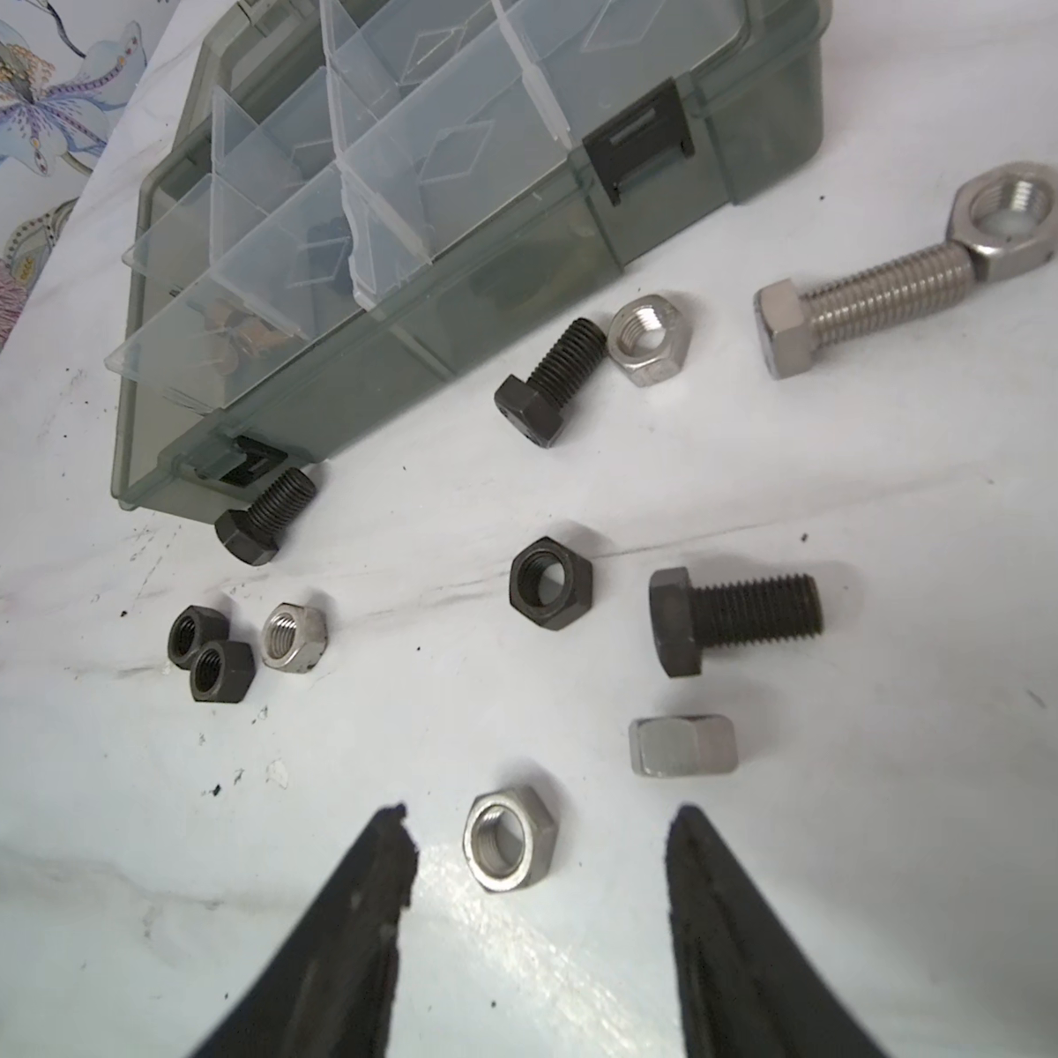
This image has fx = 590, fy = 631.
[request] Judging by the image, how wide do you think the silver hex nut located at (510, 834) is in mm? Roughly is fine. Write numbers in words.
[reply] Twenty-eight millimetres
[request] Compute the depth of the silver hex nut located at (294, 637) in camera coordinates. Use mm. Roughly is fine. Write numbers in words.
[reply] Two hundred thirty-seven millimetres
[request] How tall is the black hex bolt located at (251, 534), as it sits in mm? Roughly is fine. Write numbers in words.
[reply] Twenty-four millimetres
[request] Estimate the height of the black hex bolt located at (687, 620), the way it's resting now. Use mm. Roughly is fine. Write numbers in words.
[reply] Twenty-four millimetres
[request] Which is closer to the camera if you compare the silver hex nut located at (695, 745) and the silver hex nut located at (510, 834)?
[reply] The silver hex nut located at (695, 745)
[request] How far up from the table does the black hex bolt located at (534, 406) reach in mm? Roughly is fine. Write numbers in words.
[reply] Twenty-four millimetres
